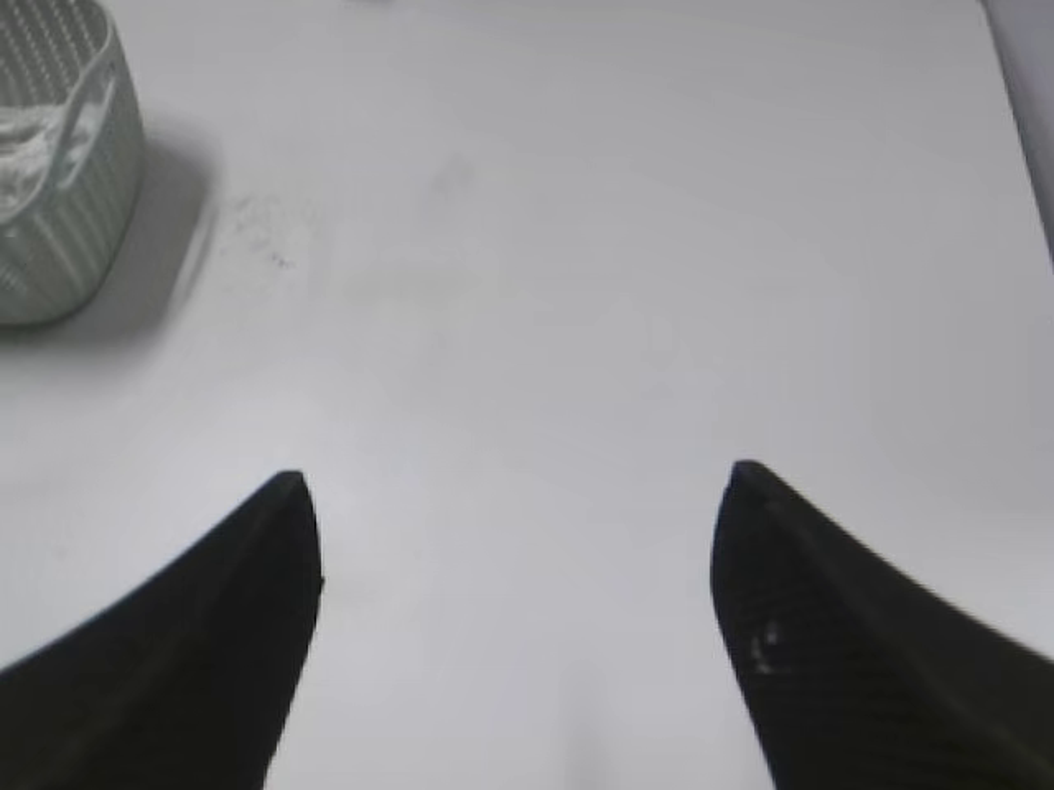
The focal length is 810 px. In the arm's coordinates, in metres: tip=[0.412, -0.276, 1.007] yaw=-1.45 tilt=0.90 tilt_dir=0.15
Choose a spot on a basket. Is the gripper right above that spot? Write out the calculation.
Basket: pixel (50, 183)
Spot straight below the gripper: (539, 684)
Gap right in the picture ≈ -0.186 m
Gap up in the picture ≈ 0.178 m
Picture right, in the arm's axes = (cos(yaw), sin(yaw)) = (cos(-1.45), sin(-1.45)) = (0.121, -0.993)
Picture up, in the arm's axes = (-sin(yaw), cos(yaw)) = (0.993, 0.121)
Move = gap right * picture right + gap up * picture up = -0.186 * (0.121, -0.993) + 0.178 * (0.993, 0.121) = (0.154, 0.206) m
Target = tip + move = (0.412, -0.276) + (0.154, 0.206) = (0.566, -0.070) m
Distance to move = sqrt(0.154^2 + 0.206^2) = 0.257 m
Lined up (within 0.02 m)? 0.257 >= 0.02, so no
